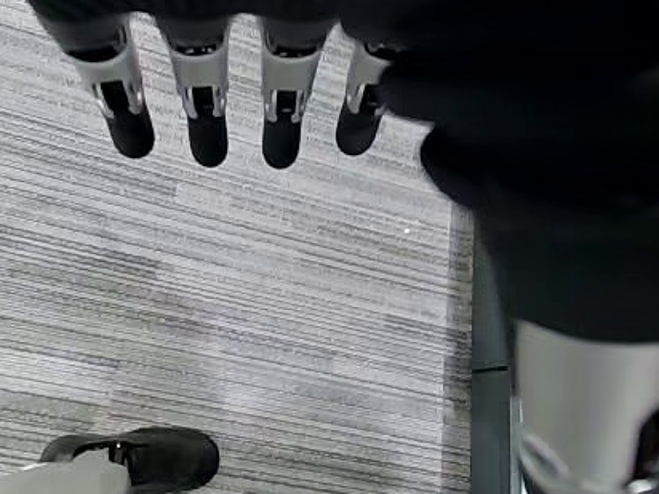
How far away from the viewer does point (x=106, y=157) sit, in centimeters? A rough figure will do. ~62 cm
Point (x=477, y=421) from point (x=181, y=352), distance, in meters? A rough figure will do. ~0.39 m
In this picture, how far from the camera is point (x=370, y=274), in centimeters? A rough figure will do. ~70 cm
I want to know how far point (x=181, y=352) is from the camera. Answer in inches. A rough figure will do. ~23 in
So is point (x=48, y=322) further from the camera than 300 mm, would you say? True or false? True
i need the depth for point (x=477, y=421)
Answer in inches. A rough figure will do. ~26 in
